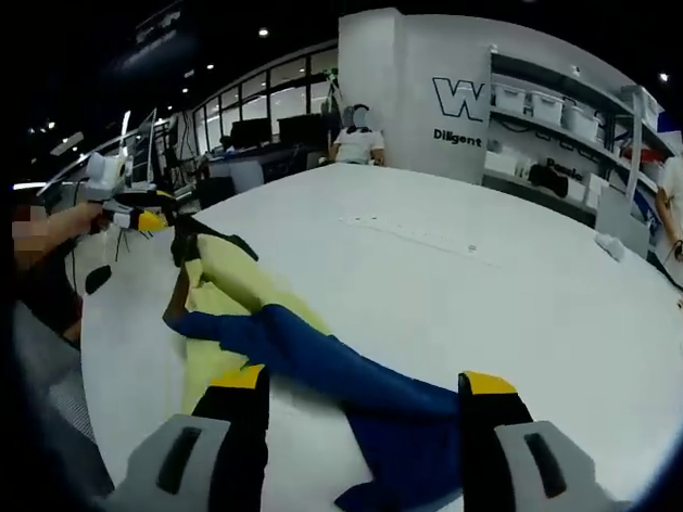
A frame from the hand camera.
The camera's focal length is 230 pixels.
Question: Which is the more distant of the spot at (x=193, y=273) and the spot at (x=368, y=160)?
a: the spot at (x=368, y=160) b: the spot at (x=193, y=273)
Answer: a

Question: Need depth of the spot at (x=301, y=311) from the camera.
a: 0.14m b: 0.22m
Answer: b

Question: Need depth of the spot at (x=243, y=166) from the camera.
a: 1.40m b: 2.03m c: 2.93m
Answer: b

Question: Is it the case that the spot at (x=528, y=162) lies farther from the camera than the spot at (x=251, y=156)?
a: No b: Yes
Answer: a

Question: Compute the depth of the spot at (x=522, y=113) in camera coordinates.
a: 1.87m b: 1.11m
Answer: b

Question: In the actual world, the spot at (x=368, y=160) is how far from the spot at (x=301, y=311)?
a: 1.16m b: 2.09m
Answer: b

